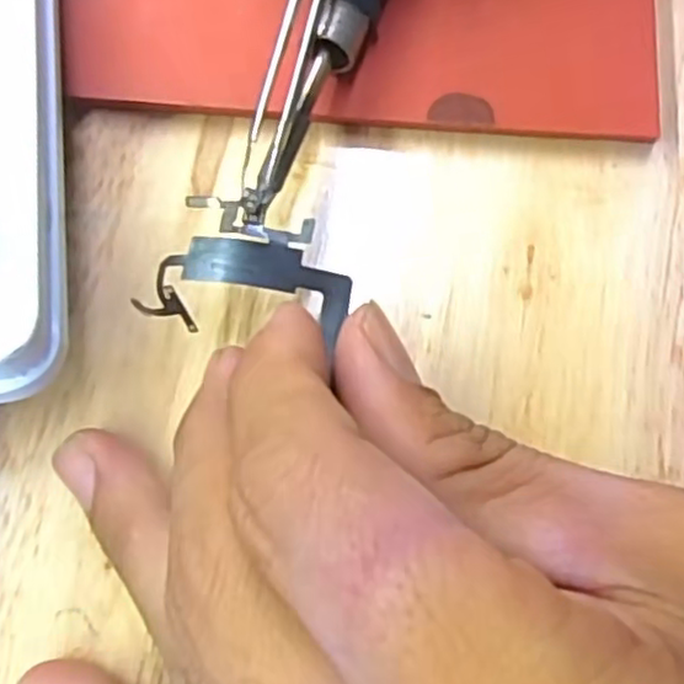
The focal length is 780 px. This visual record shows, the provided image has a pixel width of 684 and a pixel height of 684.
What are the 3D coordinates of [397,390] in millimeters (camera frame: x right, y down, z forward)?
(8, 7, 122)

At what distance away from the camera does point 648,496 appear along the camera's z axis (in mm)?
112

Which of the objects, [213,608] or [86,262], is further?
[86,262]

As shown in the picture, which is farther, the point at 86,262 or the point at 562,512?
the point at 86,262

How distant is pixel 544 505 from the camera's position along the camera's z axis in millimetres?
113

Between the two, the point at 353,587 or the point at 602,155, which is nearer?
the point at 353,587

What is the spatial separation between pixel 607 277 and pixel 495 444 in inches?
2.30

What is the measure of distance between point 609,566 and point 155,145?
0.391 ft

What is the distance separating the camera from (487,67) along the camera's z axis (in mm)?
163

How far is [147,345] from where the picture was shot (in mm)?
154

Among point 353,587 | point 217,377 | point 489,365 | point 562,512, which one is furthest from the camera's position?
point 489,365

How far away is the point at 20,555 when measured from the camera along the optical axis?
0.474 feet

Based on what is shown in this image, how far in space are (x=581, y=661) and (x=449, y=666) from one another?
0.038ft

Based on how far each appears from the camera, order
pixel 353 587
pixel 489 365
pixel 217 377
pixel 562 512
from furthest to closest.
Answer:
1. pixel 489 365
2. pixel 217 377
3. pixel 562 512
4. pixel 353 587

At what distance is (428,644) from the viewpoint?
0.075 m

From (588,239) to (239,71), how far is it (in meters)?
0.081

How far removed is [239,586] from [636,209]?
0.115 m

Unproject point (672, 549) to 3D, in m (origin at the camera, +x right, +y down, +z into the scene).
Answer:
(0.042, 0.026, 0.105)

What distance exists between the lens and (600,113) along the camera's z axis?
16.1cm

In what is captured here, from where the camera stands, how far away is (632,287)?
16.0cm

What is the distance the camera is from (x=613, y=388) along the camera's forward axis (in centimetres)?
15.5

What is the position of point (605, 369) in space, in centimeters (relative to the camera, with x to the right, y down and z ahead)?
(5.1, 0.5, 15.6)

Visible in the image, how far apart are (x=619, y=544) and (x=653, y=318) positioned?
0.066 m
